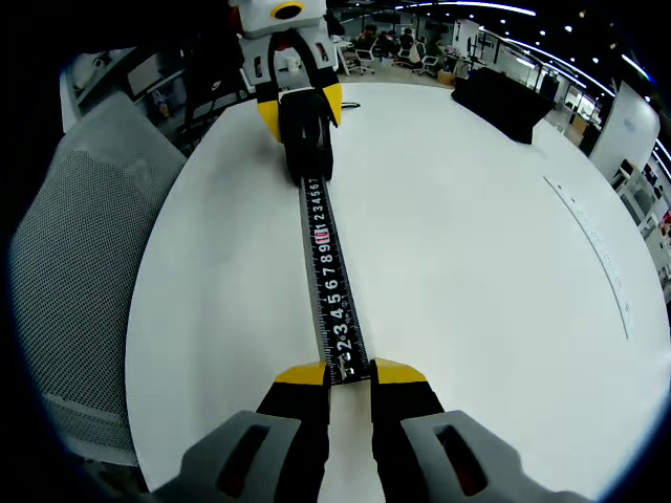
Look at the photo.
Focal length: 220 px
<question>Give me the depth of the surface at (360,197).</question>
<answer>20.1 cm.</answer>
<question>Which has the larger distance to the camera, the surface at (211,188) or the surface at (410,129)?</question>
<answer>The surface at (410,129).</answer>
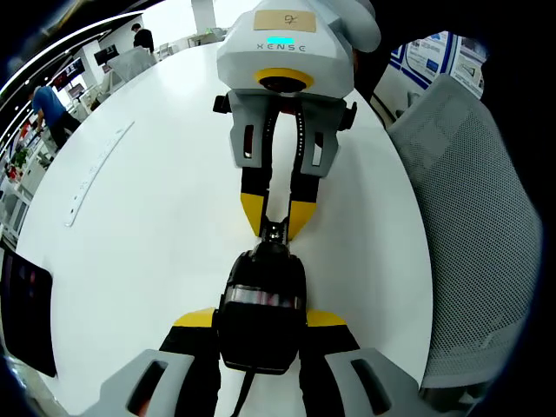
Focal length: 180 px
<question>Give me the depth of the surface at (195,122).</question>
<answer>29.2 cm.</answer>
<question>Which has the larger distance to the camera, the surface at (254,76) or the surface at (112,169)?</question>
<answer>The surface at (112,169).</answer>
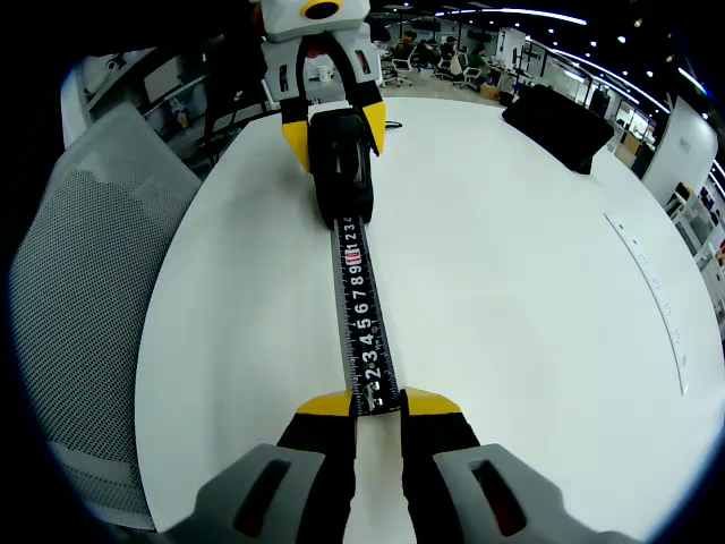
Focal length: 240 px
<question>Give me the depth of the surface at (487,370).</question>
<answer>12.9 cm.</answer>
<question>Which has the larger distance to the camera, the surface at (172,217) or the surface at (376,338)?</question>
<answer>The surface at (172,217).</answer>
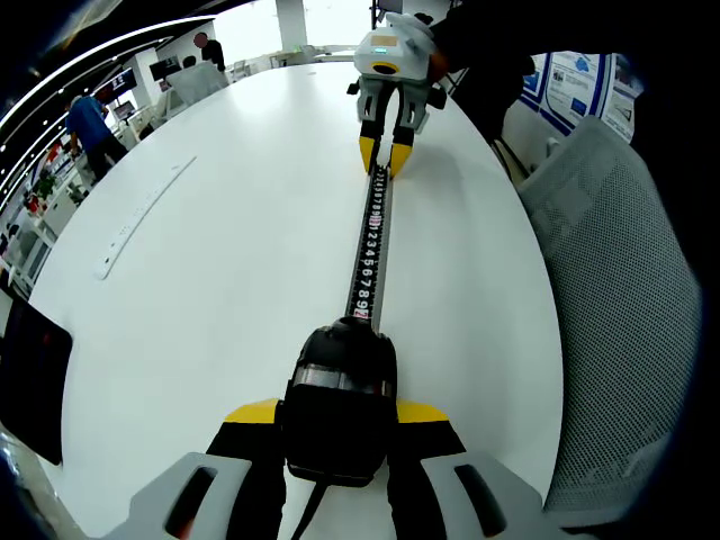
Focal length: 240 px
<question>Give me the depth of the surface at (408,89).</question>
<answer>19.5 cm.</answer>
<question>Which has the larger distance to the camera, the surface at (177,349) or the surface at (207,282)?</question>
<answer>The surface at (207,282).</answer>
